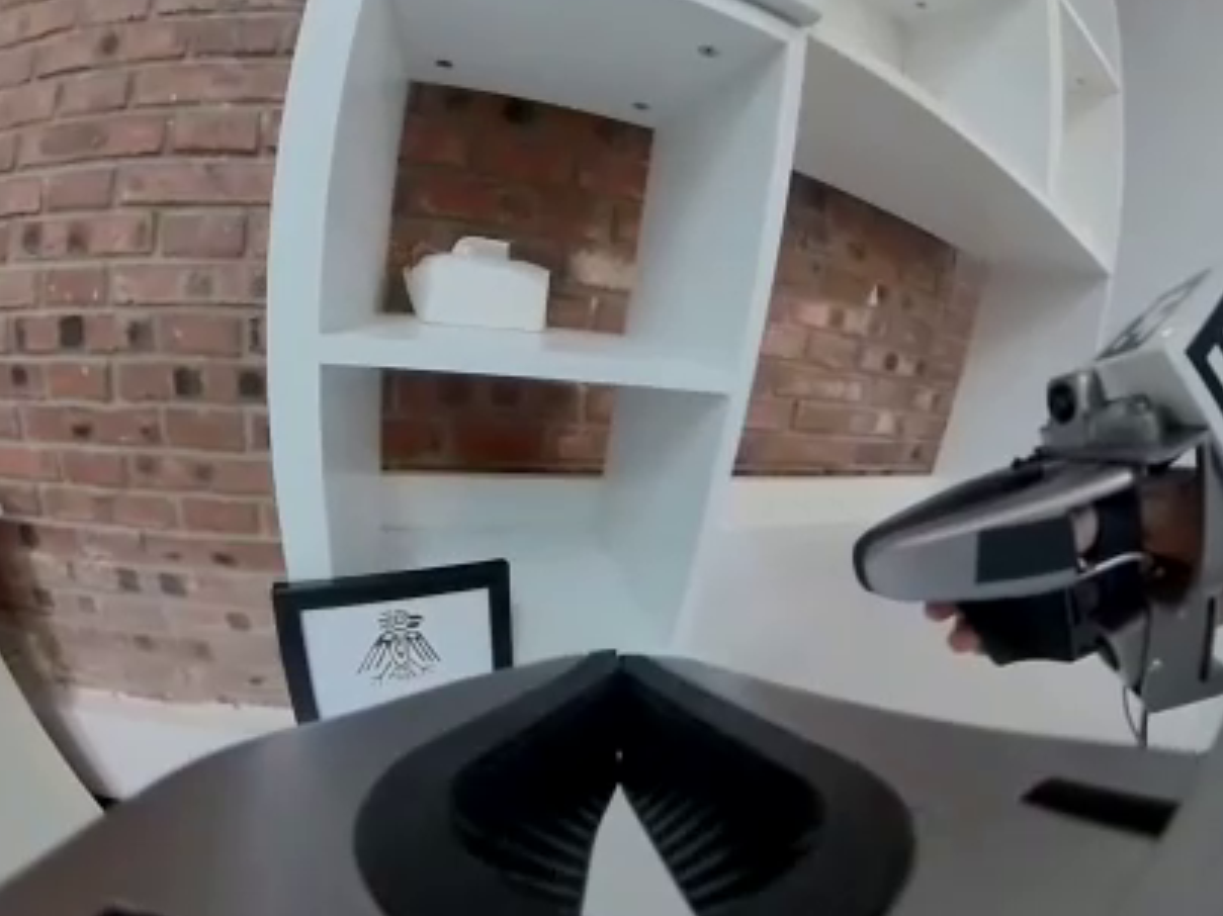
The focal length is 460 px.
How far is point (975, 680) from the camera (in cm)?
36.9
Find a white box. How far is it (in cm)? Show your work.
Location: (477, 286)
Edges: (404, 276), (547, 287)
Span in the image = √((547 − 404)² + (287 − 276)²) = 143 px
True span ≈ 11.6 cm
Depth = focal length × true span / span in the image = 460 × 11.6 / 143 = 37.3 cm
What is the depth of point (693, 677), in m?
0.097
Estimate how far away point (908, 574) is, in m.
0.150
